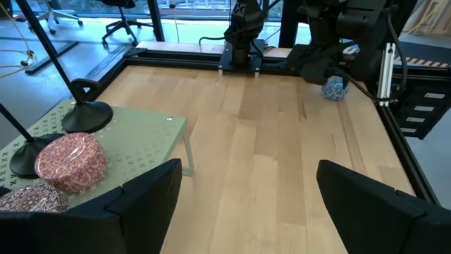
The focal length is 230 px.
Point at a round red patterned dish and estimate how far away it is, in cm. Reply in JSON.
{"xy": [71, 161], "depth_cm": 23.3}
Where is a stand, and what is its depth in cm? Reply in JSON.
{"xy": [21, 163], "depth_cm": 26.9}
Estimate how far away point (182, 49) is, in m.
0.776
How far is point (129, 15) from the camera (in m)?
3.127
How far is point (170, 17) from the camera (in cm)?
279.5
